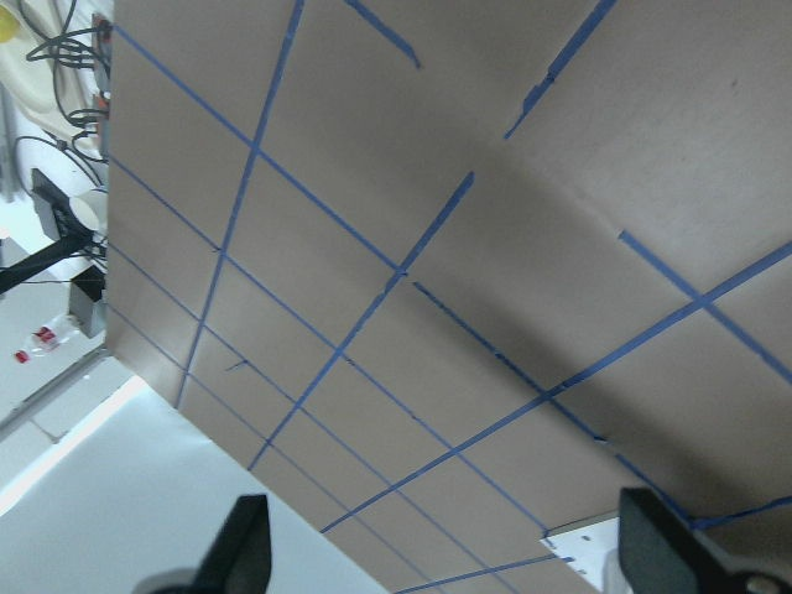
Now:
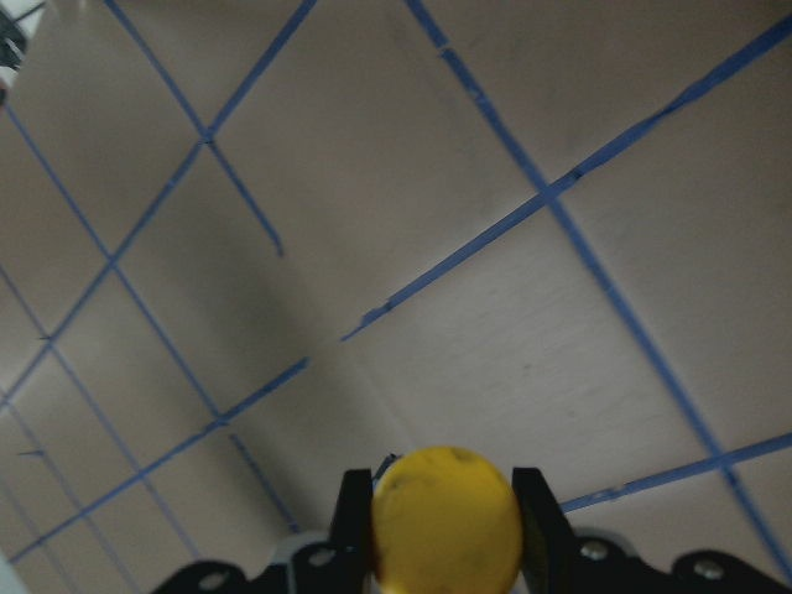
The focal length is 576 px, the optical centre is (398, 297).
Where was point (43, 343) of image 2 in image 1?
[217, 255]
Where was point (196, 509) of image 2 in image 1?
[397, 368]
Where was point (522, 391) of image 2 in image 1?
[735, 112]
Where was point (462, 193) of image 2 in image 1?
out of view
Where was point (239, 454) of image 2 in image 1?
[425, 300]
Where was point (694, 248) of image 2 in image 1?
out of view
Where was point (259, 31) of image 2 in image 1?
out of view
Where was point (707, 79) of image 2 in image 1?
out of view
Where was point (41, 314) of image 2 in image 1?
[208, 230]
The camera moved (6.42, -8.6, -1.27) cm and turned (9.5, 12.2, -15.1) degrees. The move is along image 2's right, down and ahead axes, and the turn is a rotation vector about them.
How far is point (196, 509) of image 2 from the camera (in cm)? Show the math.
Match in image 1: (397, 368)
Lens distortion: small
Corrected for the turn = (397, 368) rotated by (-9.5, -12.2, 15.1) degrees = (238, 451)
Shift in y = 451 - 509 = -58 px
Pixels from centre = 451 - 297 = 154 px
Depth = (focal length * move down - pixels from centre * move ahead) / shift = (576 * (-8.6) - 154 * (-1.27)) / (-58) = (-4953.6 - (-195.58)) / (-58) = -4758.02 / (-58) = 82.0 cm
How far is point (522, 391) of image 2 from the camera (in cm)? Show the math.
Match in image 1: (735, 112)
Lens distortion: small
Corrected for the turn = (735, 112) rotated by (-9.5, -12.2, 15.1) degrees = (601, 291)
Shift in y = 291 - 391 = -100 px
Pixels from centre = 291 - 297 = -6 px
Depth = (focal length * move down - pixels from centre * move ahead) / shift = (576 * (-8.6) - (-6) * (-1.27)) / (-100) = (-4953.6 - 7.62) / (-100) = -4961.22 / (-100) = 49.6 cm
